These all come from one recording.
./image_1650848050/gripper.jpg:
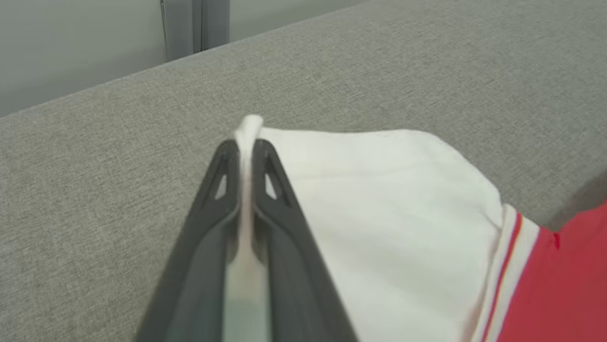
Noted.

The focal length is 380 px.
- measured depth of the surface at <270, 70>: 243 millimetres
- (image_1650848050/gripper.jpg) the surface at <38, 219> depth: 160 millimetres
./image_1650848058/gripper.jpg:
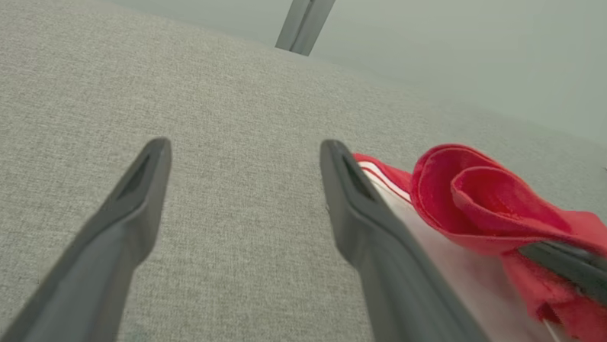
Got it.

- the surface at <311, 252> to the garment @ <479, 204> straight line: 88 millimetres
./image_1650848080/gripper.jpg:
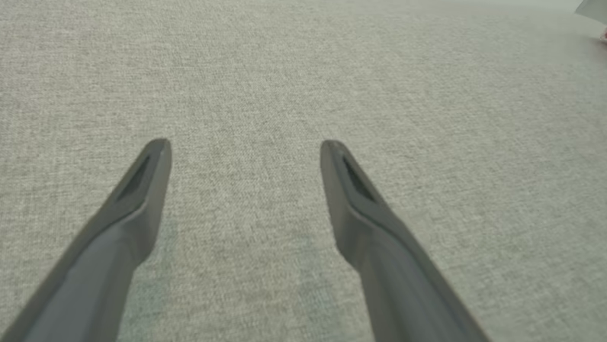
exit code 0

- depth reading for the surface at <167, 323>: 104 millimetres
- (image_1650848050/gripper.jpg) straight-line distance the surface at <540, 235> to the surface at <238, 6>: 492 millimetres
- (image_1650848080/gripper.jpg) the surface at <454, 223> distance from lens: 164 millimetres
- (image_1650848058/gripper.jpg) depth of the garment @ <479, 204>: 197 millimetres
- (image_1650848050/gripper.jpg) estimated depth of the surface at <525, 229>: 208 millimetres
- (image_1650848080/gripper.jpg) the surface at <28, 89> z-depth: 139 millimetres
